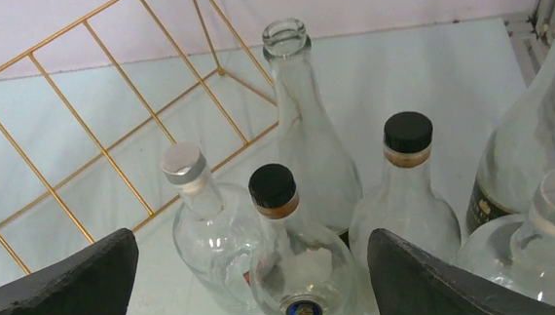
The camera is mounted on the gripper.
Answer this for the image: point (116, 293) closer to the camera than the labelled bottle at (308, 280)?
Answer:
Yes
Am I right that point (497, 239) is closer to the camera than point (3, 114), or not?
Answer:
Yes
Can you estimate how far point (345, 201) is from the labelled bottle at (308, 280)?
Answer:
3.7 inches
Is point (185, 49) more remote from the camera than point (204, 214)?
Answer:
Yes
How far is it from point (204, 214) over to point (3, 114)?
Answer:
28.6 inches
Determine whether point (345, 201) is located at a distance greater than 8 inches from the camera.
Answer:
Yes
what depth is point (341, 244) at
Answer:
13.0 inches
